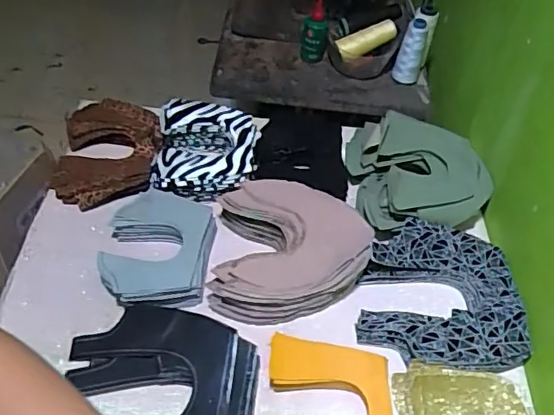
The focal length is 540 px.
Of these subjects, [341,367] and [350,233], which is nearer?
[341,367]

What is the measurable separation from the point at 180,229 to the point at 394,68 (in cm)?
51.0

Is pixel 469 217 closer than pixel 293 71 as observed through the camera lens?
Yes

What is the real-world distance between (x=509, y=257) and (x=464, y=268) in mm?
62

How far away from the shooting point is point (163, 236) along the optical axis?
0.688 m

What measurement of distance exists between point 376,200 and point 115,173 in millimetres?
353

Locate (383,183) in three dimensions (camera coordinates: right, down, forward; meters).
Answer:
(0.138, -0.031, 0.709)

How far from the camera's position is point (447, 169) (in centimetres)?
72.6

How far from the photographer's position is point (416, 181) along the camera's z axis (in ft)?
2.342

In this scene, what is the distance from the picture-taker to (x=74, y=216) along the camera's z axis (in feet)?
2.352

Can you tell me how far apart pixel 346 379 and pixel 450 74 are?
0.657m

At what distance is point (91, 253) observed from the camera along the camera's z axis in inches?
26.61

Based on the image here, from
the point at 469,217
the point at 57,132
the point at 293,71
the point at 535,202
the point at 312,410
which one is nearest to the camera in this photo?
the point at 312,410

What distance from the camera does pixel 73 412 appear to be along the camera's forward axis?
37.8 centimetres

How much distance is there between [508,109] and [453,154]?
4.34 inches

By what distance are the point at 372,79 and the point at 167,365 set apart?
63.7 centimetres

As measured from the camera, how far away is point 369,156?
764 millimetres

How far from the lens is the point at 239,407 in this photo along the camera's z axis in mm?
535

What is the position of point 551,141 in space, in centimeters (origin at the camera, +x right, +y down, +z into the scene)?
(30.8, -7.4, 61.0)

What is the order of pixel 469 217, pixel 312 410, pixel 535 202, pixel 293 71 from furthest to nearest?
pixel 293 71, pixel 469 217, pixel 535 202, pixel 312 410

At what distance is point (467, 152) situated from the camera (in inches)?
30.11

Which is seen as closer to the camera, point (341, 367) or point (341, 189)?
point (341, 367)

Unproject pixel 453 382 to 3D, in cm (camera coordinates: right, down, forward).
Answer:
(19.0, 18.7, 58.3)
